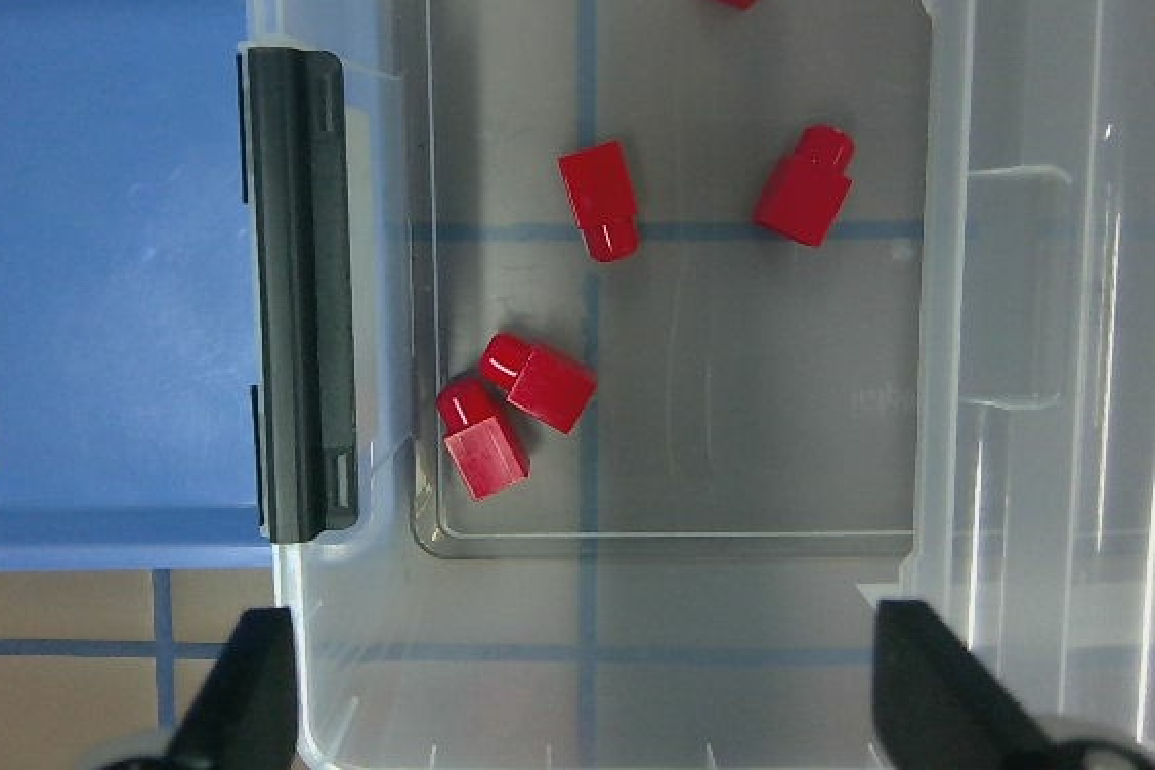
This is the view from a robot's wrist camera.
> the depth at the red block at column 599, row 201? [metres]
About 0.467m
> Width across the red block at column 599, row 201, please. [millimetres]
About 32mm
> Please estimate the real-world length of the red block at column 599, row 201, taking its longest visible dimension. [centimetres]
About 5.7cm
